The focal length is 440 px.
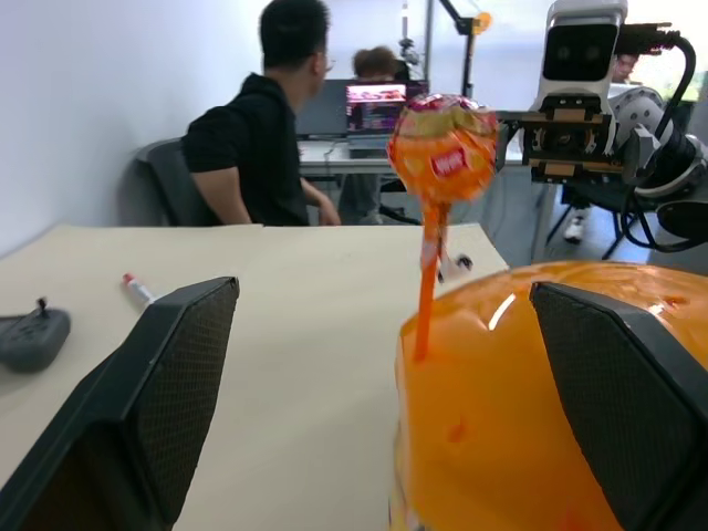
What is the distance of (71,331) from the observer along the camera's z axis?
519mm

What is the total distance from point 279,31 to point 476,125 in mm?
920

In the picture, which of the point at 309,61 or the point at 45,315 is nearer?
the point at 45,315

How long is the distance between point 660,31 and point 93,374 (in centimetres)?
35.2

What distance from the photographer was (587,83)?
0.288 metres

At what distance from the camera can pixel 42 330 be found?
0.464 m

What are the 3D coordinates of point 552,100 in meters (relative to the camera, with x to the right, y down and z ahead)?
(0.135, -0.113, 0.294)

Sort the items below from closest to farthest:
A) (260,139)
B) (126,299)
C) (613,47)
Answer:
(613,47) → (126,299) → (260,139)

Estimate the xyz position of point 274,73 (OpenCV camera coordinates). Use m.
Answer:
(-0.174, -0.434, 0.983)

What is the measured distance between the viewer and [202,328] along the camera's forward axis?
7.9 centimetres

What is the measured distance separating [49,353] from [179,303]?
1.582ft

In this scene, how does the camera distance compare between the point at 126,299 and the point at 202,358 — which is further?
the point at 126,299

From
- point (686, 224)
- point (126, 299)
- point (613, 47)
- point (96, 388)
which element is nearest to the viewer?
point (96, 388)

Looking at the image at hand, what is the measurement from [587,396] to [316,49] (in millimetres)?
1040

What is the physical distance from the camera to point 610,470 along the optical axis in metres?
0.072

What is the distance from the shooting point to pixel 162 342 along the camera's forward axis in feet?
0.216

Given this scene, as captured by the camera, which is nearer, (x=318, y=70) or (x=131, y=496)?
(x=131, y=496)

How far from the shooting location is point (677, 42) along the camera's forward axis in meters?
0.274

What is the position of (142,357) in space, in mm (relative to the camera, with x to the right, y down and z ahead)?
(-31, 13, 63)

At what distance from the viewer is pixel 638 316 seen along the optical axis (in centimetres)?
7.3

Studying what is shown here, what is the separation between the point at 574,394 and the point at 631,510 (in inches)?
0.87

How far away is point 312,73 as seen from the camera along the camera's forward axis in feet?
3.286
